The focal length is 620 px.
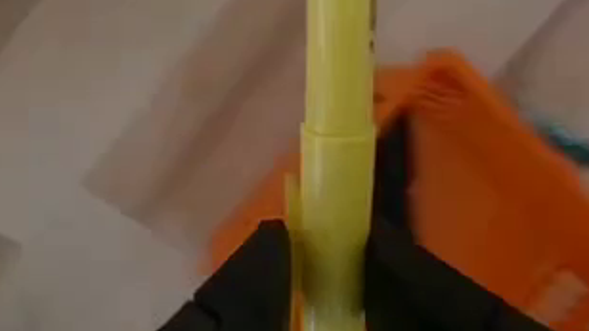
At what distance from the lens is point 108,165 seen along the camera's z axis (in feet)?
0.660

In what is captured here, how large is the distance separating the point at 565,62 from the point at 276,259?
0.600 feet

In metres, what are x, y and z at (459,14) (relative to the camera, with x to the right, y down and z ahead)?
(0.057, -0.052, 0.214)

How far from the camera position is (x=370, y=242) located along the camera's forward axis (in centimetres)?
9.7

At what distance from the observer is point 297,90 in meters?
0.209

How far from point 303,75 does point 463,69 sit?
58mm

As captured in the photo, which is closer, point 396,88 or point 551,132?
point 396,88

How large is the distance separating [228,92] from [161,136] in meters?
0.026

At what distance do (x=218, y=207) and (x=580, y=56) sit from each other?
0.476 ft

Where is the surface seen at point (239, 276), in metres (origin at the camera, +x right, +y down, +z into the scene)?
(-0.007, 0.015, 0.083)

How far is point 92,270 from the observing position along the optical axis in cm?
21.3

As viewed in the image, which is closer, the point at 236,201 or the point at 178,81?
the point at 178,81

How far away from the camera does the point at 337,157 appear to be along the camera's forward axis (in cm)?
9.0

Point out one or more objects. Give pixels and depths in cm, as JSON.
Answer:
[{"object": "yellow pencil", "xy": [343, 29], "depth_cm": 8.4}]

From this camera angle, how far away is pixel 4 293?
0.208 m

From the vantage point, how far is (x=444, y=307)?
74mm

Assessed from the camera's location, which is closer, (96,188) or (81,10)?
(81,10)

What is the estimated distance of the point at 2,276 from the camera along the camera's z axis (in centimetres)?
20.5
